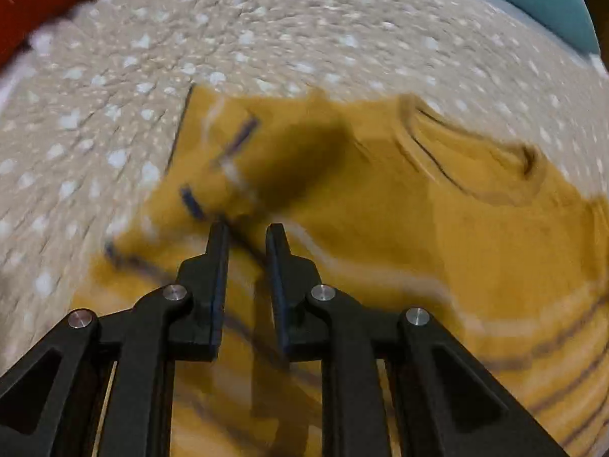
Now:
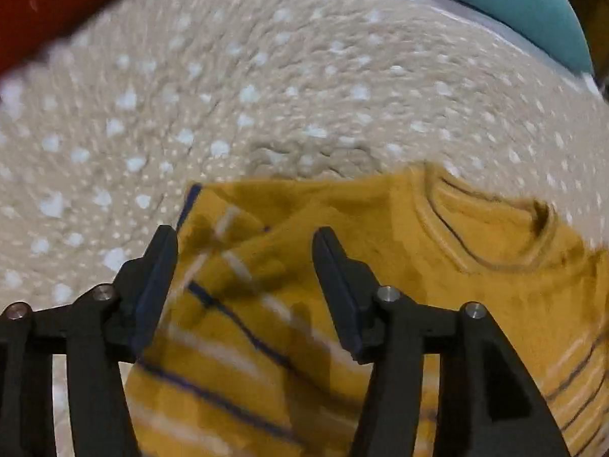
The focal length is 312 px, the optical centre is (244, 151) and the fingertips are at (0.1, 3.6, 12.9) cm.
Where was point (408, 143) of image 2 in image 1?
[392, 84]
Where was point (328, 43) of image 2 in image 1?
[322, 0]
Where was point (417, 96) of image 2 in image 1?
[405, 47]
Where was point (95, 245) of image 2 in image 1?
[102, 147]
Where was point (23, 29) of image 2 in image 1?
out of view
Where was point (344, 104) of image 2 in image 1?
[333, 49]
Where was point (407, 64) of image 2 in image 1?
[396, 21]
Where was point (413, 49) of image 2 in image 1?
[404, 9]
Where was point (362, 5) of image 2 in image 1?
out of view
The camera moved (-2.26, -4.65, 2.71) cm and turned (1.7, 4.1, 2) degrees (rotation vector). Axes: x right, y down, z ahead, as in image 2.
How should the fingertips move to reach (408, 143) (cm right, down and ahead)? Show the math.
In image 1: (392, 84)
Lens distortion: too large to triangulate
Depth ≈ 20.9 cm
Right of the camera ≈ 12.2 cm
Down from the camera ≈ -0.6 cm
Offset = (right, down, depth) − fingertips = (12.2, -0.6, 20.9) − (0.1, 3.6, 12.9) = (12.1, -4.2, 8.0) cm
Would closing now pinch that exact spot? no
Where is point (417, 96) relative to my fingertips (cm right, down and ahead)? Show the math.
In image 1: (405, 47)
Lens distortion: large, but it mostly cancels out here
Without the rotation = (405, 47) rotated by (-1.7, -4.1, -2) degrees = (373, 55)
Shift in x = 373 − 417 = -44 px
Pixels from centre = 373 − 244 = 129 px
Depth = (focal length × move right − pixels from centre × move ahead) ÷ shift = (312 × (-2.26) − 129 × 2.71) ÷ (-44) = (-705.12 − 349.59) ÷ (-44) = -1054.71 ÷ (-44) = 24.0 cm
Right of the camera ≈ 15.2 cm
Down from the camera ≈ -4.8 cm
Offset = (right, down, depth) − fingertips = (15.2, -4.8, 24.0) − (0.1, 3.6, 12.9) = (15.1, -8.4, 11.1) cm
Would closing now pinch that exact spot? no
